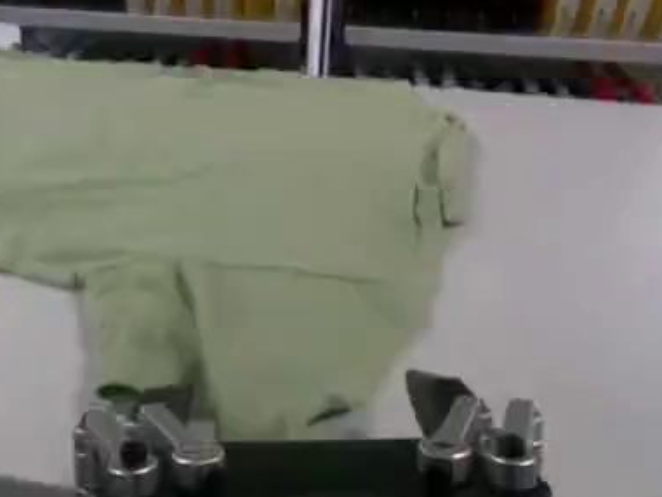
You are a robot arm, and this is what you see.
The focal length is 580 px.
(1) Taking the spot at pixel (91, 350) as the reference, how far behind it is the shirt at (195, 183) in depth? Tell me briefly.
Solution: By about 16.2 cm.
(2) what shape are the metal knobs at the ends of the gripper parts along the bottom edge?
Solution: round, like short cylinders
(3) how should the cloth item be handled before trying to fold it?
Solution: grip it gently by its edges and spread it flat to smooth out the creases.
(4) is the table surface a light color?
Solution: yes, it's whitish
